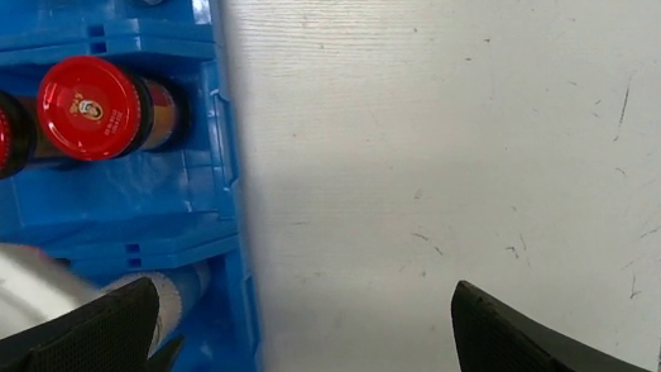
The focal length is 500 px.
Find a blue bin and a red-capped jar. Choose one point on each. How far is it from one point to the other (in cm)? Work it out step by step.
Blue bin: pixel (139, 211), depth ≈ 46.8 cm
Red-capped jar: pixel (100, 113), depth ≈ 31.6 cm
Offset in the image plane ≈ 6.4 cm
Depth offset = 46.8 - 31.6 = 15.2 cm
Total distance = √(offset in the image plane² + depth offset²) = √(6.4² + 15.2²) = 16.5 cm
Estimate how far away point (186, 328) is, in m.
0.486
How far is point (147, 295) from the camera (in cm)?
14.2
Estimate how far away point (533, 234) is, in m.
0.456
